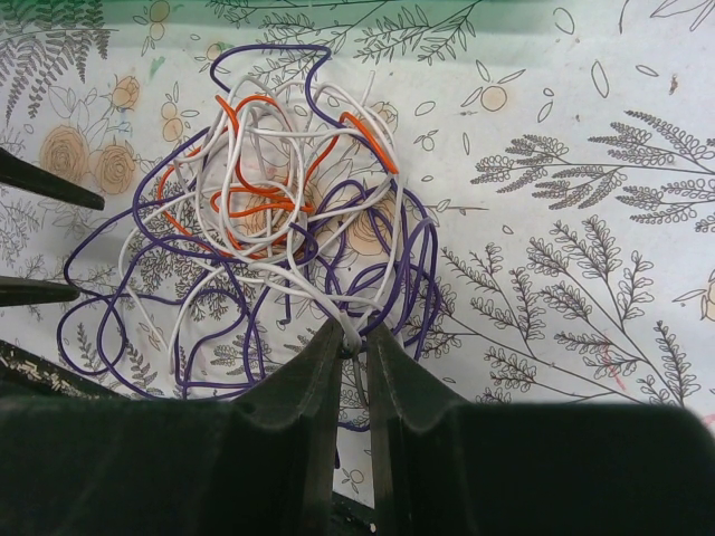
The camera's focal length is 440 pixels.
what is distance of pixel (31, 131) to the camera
25.3 cm
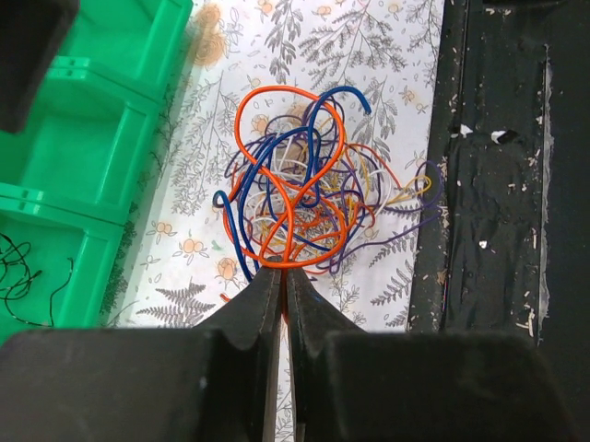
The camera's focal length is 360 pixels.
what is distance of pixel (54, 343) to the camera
3.3 cm
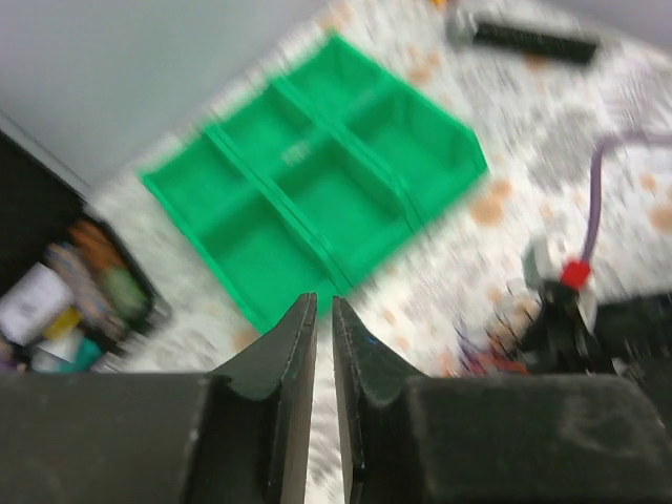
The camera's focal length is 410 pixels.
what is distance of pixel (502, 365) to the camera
48.3 cm
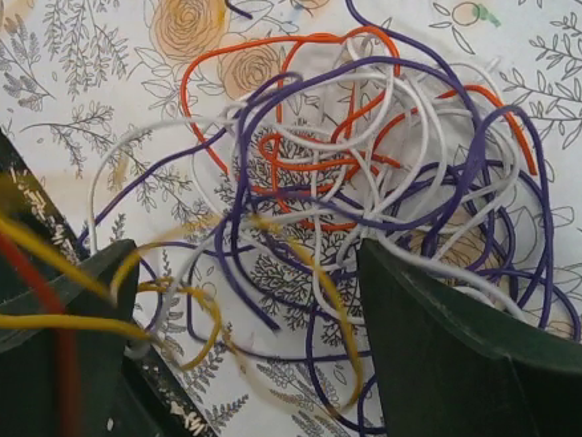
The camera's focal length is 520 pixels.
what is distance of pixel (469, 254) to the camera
17.3 cm
